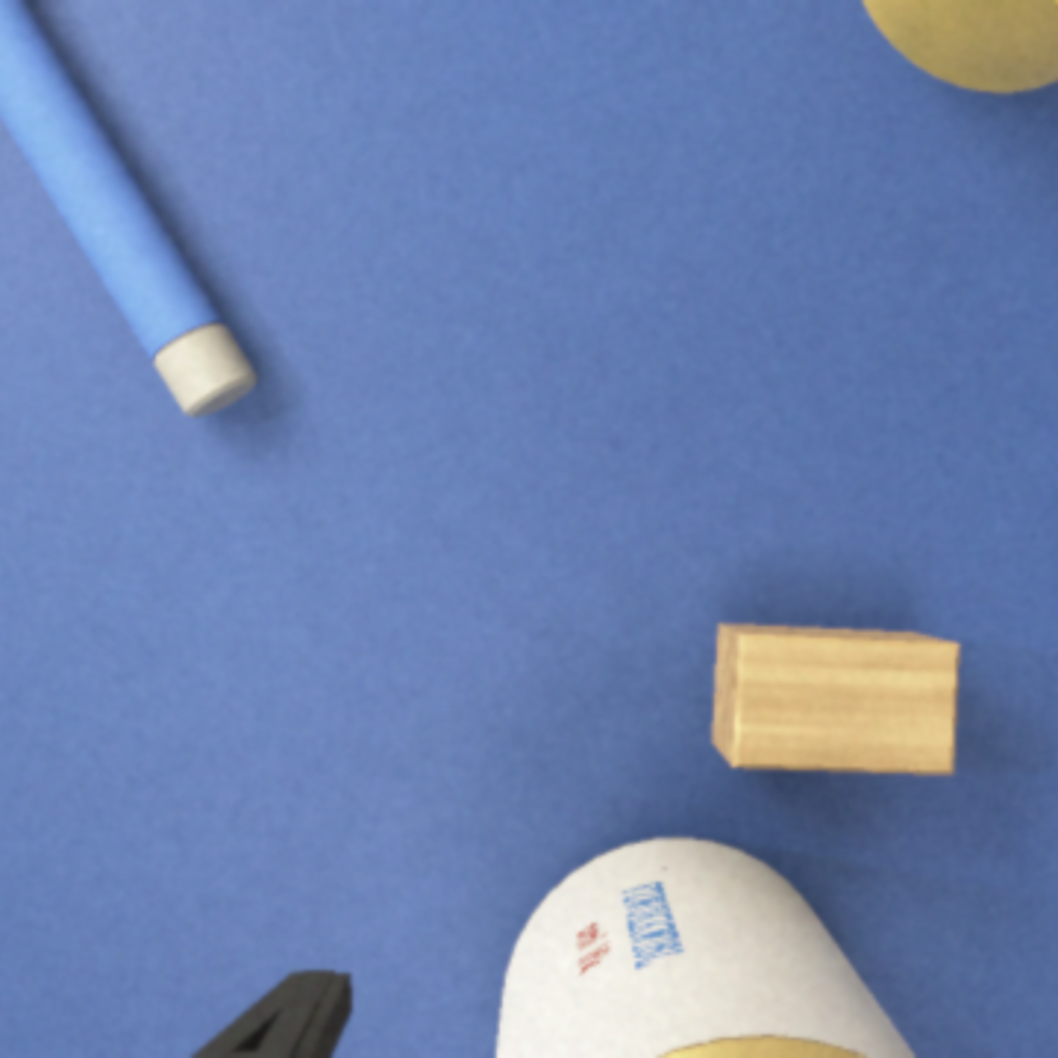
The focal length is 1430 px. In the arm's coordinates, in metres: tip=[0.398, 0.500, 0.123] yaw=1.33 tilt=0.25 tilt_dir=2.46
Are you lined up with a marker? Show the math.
Marker: at (101, 201)
Going straight down, the gripper lands at: (674, 751)
Gap right in the image ≈ -0.106 m
Gap up in the image ≈ 0.103 m
Image right, in the arm's axes = (cos(yaw), sin(yaw)) = (cos(1.33), sin(1.33)) = (0.238, 0.971)
Image up, in the arm's axes = (-sin(yaw), cos(yaw)) = (-0.971, 0.238)
Move = gap right × image right + gap up × image up = -0.106 × (0.238, 0.971) + 0.103 × (-0.971, 0.238) = (-0.125, -0.078) m
Target = tip + move = (0.398, 0.500) + (-0.125, -0.078) = (0.273, 0.422) m
Length of the move = √((-0.125)² + (-0.078)²) = 0.147 m
Lined up (within 0.02 m)? 0.147 ≥ 0.02, so no
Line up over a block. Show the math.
Block: at (836, 700)
Going straight down, the gripper lands at: (674, 751)
Gap right in the image ≈ 0.026 m
Gap up in the image ≈ 0.014 m
Image right, in the arm's axes = (cos(yaw), sin(yaw)) = (cos(1.33), sin(1.33)) = (0.238, 0.971)
Image up, in the arm's axes = (-sin(yaw), cos(yaw)) = (-0.971, 0.238)
Move = gap right × image right + gap up × image up = 0.026 × (0.238, 0.971) + 0.014 × (-0.971, 0.238) = (-0.007, 0.029) m
Target = tip + move = (0.398, 0.500) + (-0.007, 0.029) = (0.391, 0.529) m
Length of the move = √((-0.007)² + 0.029²) = 0.030 m
Lined up before the move (within 0.02 m)? 0.030 ≥ 0.02, so no
